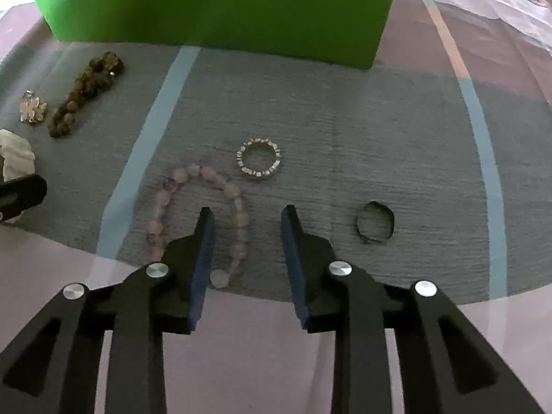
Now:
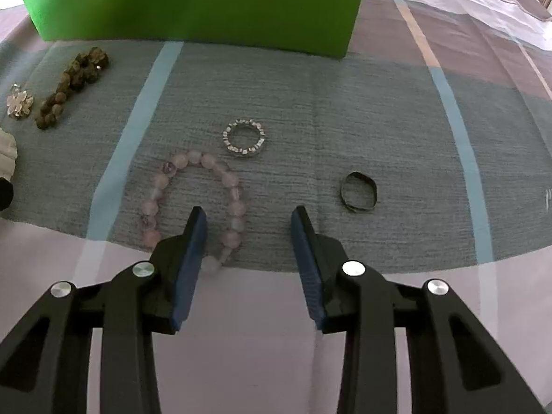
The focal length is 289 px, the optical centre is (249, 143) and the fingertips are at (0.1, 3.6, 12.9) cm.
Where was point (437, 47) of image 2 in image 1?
[467, 55]
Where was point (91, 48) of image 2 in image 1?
[105, 52]
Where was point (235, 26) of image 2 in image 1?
[254, 33]
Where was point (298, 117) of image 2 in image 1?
[315, 136]
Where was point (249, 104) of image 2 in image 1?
[265, 119]
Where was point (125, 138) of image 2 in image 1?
[136, 153]
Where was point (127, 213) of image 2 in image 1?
[136, 233]
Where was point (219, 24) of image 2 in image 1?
[237, 30]
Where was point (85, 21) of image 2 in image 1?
[99, 24]
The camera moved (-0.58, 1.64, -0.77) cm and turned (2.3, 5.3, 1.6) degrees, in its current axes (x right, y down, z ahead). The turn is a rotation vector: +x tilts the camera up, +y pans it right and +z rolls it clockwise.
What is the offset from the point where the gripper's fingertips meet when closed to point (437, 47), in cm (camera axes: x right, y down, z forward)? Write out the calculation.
Same point in image 1: (467, 55)
Lens distortion: large, but it mostly cancels out here
Without the rotation = (467, 55) rotated by (-2.3, -5.3, -1.6) degrees = (423, 67)
Parallax in y = 67 - 47 = 20 px
Pixels from centre = 67 - 143 = -76 px
Depth = (focal length * move down - pixels from centre * move ahead) / parallax = (289 * 1.64 - (-76) * (-0.77)) / 20 = (473.96 - 58.52) / 20 = 415.44 / 20 = 20.8 cm
Right of the camera: about 16.7 cm
Down from the camera: about -8.5 cm
From the fingertips = (right, down, depth) - fingertips = (16.7, -8.5, 20.8) - (0.1, 3.6, 12.9) = (16.6, -12.1, 7.9) cm
Between the fingers? no
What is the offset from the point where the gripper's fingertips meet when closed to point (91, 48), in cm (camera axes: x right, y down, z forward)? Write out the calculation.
Same point in image 1: (105, 52)
Lens distortion: too large to triangulate
Depth by eye: about 19.1 cm
Right of the camera: about -12.2 cm
Down from the camera: about -7.3 cm
From the fingertips = (right, down, depth) - fingertips = (-12.2, -7.3, 19.1) - (0.1, 3.6, 12.9) = (-12.3, -10.9, 6.2) cm
Between the fingers? no
